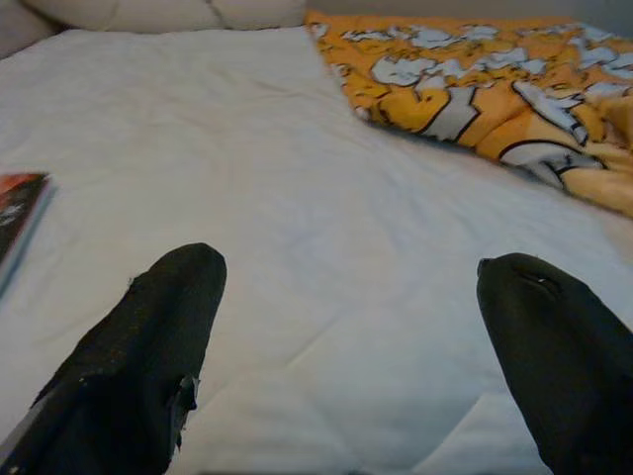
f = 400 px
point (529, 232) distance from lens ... 43.5 cm
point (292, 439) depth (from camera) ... 30.2 cm
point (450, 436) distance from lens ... 31.4 cm
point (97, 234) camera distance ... 42.4 cm
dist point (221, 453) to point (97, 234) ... 26.2 cm
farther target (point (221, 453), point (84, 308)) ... point (84, 308)
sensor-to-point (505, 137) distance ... 51.3 cm
